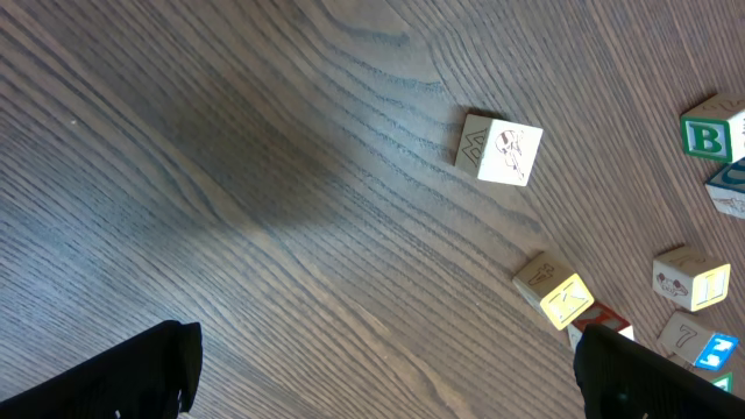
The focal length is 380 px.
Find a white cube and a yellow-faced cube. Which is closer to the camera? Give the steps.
White cube: at (497, 150), depth: about 18.7 cm
Yellow-faced cube: at (550, 284), depth: about 22.8 cm
Comparison: 18.7 < 22.8
Closer to the camera: white cube
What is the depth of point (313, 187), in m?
0.203
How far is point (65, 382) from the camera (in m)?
0.063
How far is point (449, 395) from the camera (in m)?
0.276
